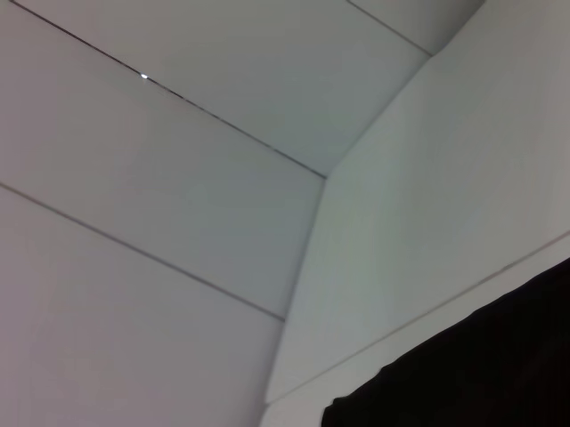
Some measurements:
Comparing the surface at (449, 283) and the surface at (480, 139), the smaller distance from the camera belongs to the surface at (449, 283).
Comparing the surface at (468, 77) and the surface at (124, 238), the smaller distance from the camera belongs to the surface at (468, 77).
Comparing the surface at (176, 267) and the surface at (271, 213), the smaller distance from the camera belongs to the surface at (176, 267).
